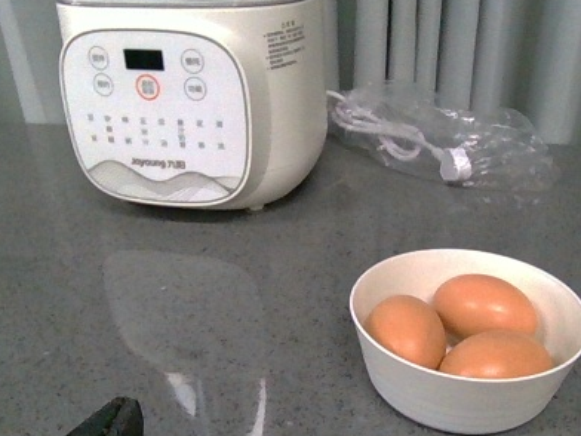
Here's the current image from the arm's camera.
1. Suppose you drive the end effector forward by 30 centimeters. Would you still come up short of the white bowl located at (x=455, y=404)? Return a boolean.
false
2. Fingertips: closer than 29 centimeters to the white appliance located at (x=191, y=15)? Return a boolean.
false
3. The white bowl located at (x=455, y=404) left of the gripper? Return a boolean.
false
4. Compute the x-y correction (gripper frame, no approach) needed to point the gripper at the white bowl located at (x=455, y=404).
right: 5.1 centimeters / down: 10.9 centimeters
